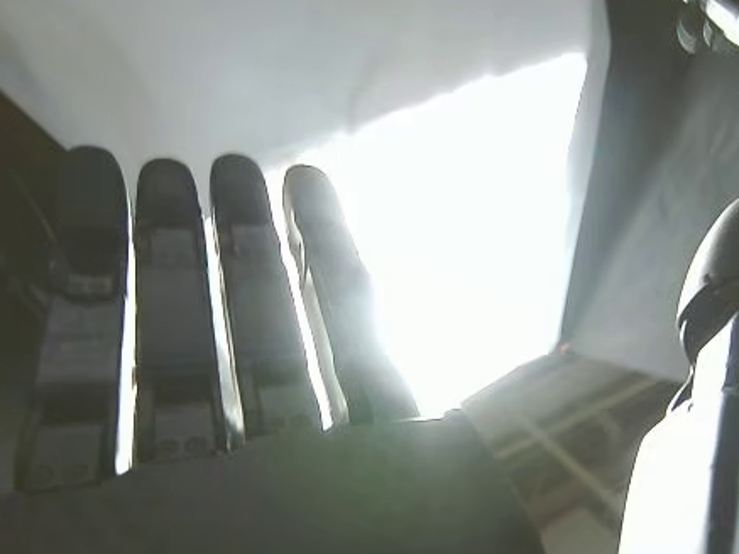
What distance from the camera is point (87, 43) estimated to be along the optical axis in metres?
0.449

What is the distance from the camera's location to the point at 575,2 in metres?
0.649

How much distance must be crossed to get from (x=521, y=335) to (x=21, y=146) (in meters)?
0.810

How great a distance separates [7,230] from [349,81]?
1.101 feet

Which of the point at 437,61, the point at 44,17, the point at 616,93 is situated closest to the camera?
the point at 44,17

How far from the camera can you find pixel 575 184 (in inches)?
33.09

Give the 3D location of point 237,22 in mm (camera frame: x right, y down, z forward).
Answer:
(-109, -209, 478)

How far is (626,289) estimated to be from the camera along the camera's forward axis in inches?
36.69

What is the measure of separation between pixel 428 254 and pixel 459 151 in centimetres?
14.2

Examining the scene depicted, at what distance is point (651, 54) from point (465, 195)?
0.326 m

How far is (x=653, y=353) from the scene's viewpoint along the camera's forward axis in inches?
36.94

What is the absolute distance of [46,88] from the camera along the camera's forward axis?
46.0 centimetres

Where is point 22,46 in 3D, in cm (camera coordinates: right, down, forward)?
(-26.7, -17.7, 43.9)

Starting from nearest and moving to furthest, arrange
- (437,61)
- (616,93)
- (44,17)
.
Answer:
(44,17) → (437,61) → (616,93)

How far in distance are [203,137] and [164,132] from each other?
33mm

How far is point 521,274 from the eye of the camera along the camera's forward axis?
0.888 meters

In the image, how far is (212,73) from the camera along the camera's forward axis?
490 mm

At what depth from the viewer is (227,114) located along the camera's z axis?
1.679 ft

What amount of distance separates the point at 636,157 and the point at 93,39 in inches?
28.79

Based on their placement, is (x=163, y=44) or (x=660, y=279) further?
(x=660, y=279)

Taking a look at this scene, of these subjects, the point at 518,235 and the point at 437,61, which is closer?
the point at 437,61

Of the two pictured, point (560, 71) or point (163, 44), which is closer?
point (163, 44)

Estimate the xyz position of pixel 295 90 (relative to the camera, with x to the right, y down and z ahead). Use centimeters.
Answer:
(-6.8, -17.0, 52.6)
